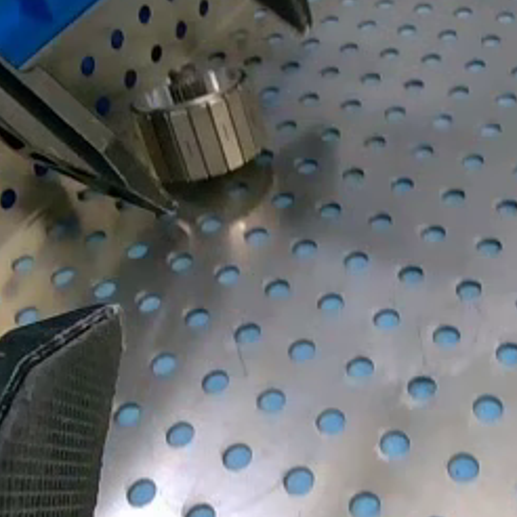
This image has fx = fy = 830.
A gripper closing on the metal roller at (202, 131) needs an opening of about three centimetres.
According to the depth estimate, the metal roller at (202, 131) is twenty-three centimetres from the camera.
